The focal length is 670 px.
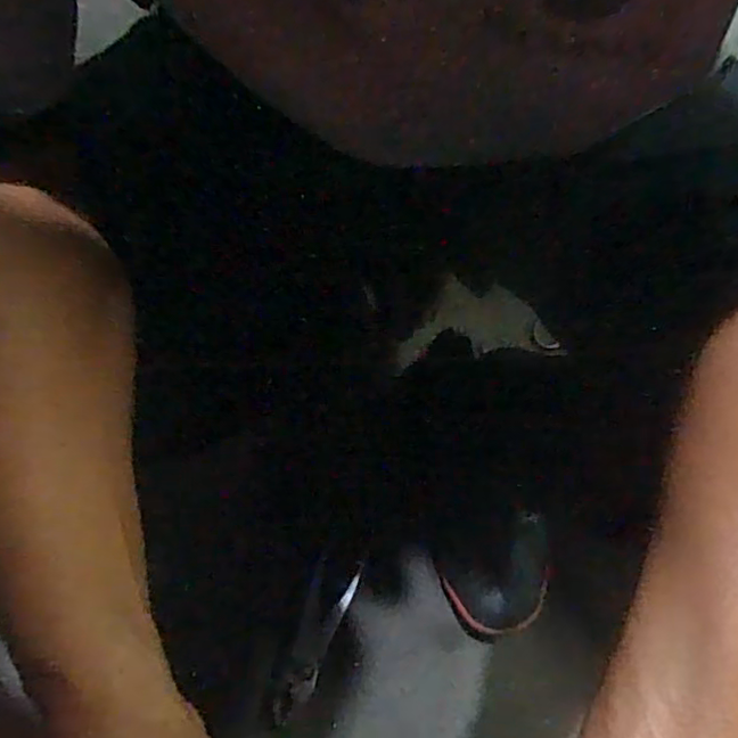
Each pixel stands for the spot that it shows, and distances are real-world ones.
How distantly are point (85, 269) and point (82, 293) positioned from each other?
11 mm

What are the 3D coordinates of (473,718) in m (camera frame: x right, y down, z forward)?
(0.087, 0.290, 0.553)

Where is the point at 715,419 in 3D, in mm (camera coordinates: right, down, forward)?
(127, 19, 246)

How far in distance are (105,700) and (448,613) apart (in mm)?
448

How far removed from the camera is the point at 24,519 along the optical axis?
0.214 metres

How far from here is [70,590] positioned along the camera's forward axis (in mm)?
208

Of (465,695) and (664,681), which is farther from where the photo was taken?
(465,695)

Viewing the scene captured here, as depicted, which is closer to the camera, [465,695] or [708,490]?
[708,490]

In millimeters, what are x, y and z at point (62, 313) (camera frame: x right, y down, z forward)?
(-120, -21, 263)

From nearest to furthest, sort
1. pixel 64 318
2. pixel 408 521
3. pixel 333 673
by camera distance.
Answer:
pixel 64 318 < pixel 333 673 < pixel 408 521

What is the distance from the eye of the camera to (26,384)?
244 mm

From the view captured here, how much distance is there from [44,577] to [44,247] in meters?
0.130

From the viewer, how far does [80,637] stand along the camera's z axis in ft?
0.659

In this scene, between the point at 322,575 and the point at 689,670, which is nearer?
the point at 689,670

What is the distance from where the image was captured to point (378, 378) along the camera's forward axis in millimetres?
646

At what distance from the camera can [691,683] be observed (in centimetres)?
22.7

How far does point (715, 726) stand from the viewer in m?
0.219

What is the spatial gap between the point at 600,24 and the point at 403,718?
521 mm

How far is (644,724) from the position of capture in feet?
0.754

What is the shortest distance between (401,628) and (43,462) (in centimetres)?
43.3

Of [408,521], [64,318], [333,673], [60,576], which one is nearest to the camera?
[60,576]

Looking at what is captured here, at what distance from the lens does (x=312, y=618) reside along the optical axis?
57.4cm
